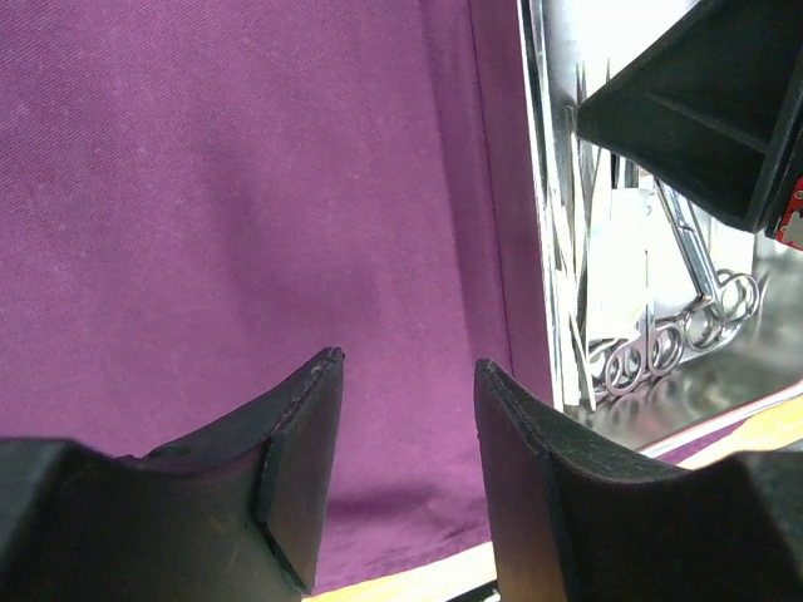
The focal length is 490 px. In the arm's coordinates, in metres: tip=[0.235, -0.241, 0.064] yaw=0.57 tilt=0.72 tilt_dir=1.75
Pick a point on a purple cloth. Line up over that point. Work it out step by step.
Purple cloth: at (244, 188)
Where the gripper would land: (369, 325)
Error right in the image ≈ -0.046 m
Error up in the image ≈ 0.053 m
Image right, in the arm's axes = (cos(yaw), sin(yaw)) = (cos(0.57), sin(0.57)) = (0.842, 0.540)
Image up, in the arm's axes = (-sin(yaw), cos(yaw)) = (-0.540, 0.842)
Move = error right × image right + error up × image up = -0.046 × (0.842, 0.540) + 0.053 × (-0.540, 0.842) = (-0.067, 0.020) m
New position = tip + move = (0.235, -0.241) + (-0.067, 0.020) = (0.168, -0.221) m
Length of the move = √((-0.067)² + 0.020²) = 0.070 m
Lined up to begin with (within 0.02 m)? 0.070 ≥ 0.02, so no
